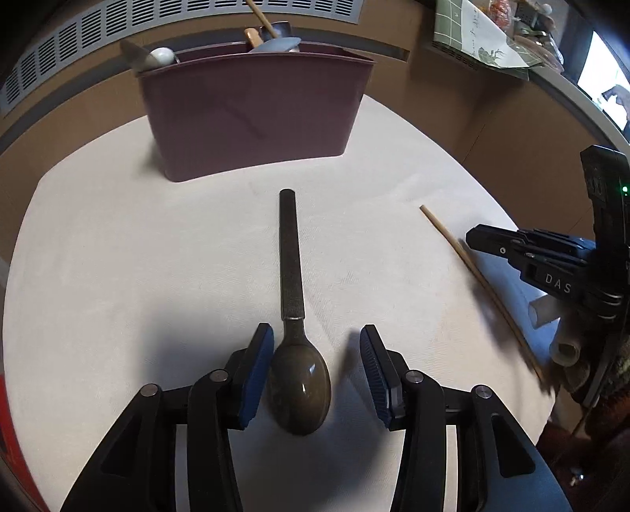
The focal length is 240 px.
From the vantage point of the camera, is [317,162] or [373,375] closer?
[373,375]

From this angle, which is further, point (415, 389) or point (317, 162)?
point (317, 162)

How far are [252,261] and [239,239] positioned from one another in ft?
0.07

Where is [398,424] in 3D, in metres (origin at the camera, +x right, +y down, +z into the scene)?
(0.027, 0.052, 0.064)

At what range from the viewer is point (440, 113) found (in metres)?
0.53

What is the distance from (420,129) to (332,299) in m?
0.64

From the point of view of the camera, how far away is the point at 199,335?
0.12 metres

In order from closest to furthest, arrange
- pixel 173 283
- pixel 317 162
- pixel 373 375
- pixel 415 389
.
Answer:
1. pixel 415 389
2. pixel 373 375
3. pixel 173 283
4. pixel 317 162

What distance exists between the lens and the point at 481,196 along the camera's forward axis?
24.8 cm

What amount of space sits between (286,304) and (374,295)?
5.5 cm

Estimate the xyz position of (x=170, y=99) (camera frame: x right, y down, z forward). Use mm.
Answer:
(-100, -115, 114)

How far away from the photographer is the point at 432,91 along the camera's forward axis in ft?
1.47

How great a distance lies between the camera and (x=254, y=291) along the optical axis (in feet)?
0.45

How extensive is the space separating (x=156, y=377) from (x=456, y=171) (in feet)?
1.22

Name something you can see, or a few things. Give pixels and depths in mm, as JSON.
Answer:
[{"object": "worktop", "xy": [118, 243], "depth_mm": 138}, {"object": "maroon bin", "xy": [252, 114], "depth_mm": 154}]

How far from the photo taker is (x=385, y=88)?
15.66 inches

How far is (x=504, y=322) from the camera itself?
154 millimetres

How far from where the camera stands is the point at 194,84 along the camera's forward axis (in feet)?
0.37
